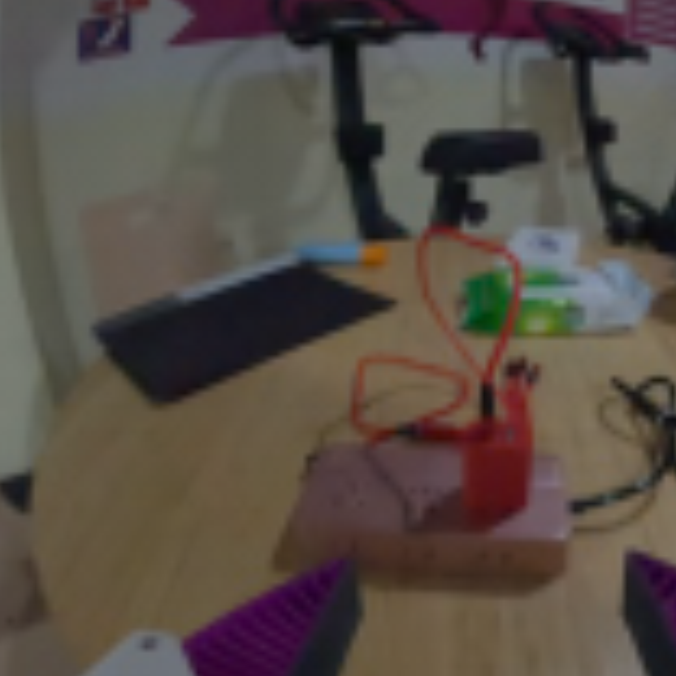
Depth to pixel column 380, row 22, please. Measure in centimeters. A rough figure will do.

156 centimeters.

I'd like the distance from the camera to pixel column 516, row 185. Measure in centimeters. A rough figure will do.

Maybe 251 centimeters.

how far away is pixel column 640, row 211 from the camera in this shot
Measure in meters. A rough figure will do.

About 2.01 meters.

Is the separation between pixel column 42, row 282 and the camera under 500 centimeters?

yes

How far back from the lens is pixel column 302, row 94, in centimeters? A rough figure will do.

Estimated at 202 centimeters.

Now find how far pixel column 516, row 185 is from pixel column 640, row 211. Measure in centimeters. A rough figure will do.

It's about 66 centimeters.

